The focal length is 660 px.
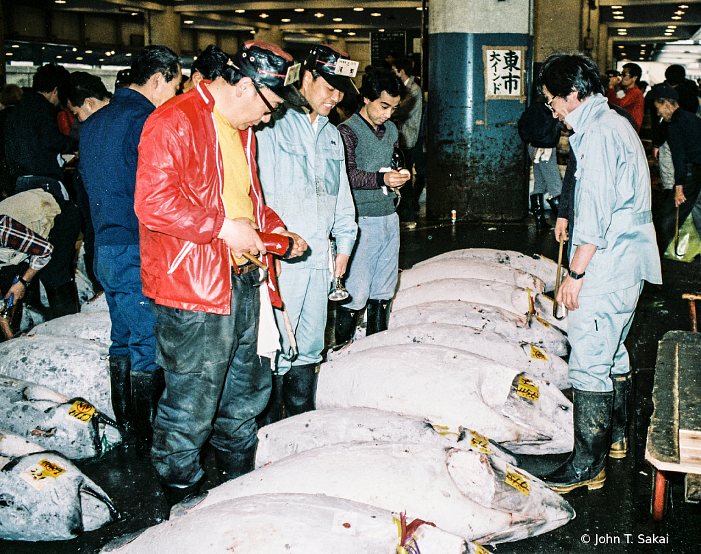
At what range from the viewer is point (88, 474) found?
3109 millimetres

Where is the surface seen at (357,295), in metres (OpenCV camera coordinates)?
(0.04, 0.11, 3.89)

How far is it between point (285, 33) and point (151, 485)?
24.0m

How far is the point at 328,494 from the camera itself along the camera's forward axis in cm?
215

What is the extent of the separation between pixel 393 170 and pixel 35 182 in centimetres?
312

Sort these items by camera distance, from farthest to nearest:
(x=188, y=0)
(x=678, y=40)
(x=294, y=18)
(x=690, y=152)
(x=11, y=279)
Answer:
(x=678, y=40) → (x=294, y=18) → (x=188, y=0) → (x=690, y=152) → (x=11, y=279)

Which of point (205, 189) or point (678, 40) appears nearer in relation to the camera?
point (205, 189)

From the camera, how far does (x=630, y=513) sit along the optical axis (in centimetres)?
275

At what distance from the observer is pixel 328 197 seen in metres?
3.03

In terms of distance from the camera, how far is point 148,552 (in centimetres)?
189

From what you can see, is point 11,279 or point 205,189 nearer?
point 205,189

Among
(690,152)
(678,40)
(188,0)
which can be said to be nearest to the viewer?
(690,152)

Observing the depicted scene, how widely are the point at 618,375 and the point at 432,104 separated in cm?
654

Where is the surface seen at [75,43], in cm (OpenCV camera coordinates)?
(-788, -670, 1902)

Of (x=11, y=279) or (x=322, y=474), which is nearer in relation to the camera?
(x=322, y=474)

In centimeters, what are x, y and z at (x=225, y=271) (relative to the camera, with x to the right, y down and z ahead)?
(-43, -2, 226)

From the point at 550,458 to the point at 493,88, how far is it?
641 centimetres

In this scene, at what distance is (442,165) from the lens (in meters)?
9.00

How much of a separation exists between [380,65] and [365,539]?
13597 mm

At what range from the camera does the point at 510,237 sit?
7902mm

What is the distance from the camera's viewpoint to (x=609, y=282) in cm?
265

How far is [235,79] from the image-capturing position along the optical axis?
220cm

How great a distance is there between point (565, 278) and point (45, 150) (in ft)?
14.1
